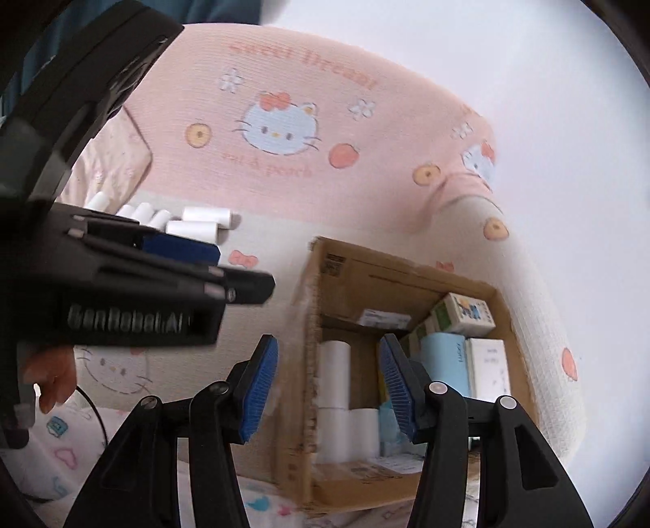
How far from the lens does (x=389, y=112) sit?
46.2cm

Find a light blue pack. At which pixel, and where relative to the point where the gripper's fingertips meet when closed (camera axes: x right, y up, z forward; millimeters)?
(445,362), offset (137, -67, 119)

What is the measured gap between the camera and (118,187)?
0.386 m

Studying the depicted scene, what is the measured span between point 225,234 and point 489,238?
0.485 m

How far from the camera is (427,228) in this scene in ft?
1.773

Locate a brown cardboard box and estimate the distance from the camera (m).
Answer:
[337, 268], 0.276 m

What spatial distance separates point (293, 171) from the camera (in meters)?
0.541

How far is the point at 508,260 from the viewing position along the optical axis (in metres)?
0.315

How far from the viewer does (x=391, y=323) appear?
0.339 meters

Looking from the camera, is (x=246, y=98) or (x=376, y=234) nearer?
(x=246, y=98)

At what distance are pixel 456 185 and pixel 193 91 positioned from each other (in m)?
0.616

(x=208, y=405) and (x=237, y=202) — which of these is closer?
(x=208, y=405)

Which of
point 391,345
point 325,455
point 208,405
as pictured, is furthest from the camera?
point 325,455

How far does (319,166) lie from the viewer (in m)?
0.542

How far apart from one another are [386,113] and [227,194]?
0.406 meters

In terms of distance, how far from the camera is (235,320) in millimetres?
352

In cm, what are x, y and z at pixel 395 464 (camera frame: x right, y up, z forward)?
(7.1, -19.4, 18.9)

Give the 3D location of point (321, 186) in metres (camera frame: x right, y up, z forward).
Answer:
(-0.007, 0.202, 0.566)

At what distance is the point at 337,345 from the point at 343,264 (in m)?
0.120
